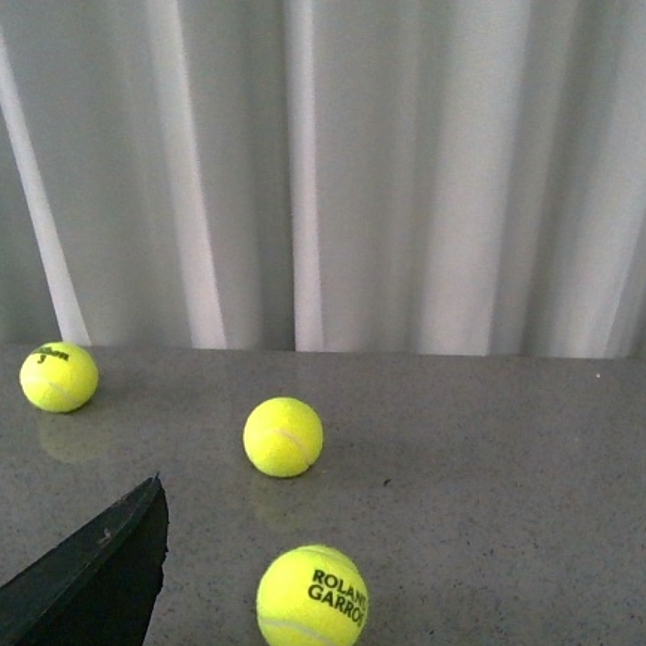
> Relative to my gripper, is the ball near [312, 593] on the left or the right?
left
> What is the forward (approach-axis) distance from the jaw tips to the ball near [312, 593] in m? Leave out the unit.
0.154
